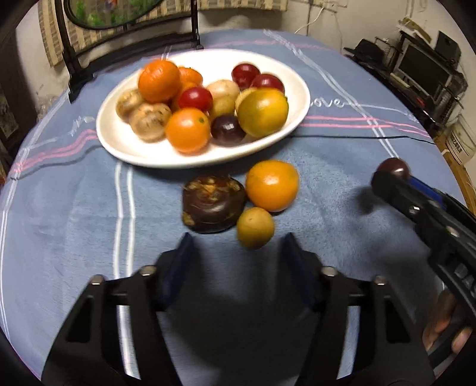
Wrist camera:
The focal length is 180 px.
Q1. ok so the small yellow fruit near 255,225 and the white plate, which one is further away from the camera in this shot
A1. white plate

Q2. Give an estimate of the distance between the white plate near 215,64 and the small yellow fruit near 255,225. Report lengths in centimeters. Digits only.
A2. 27

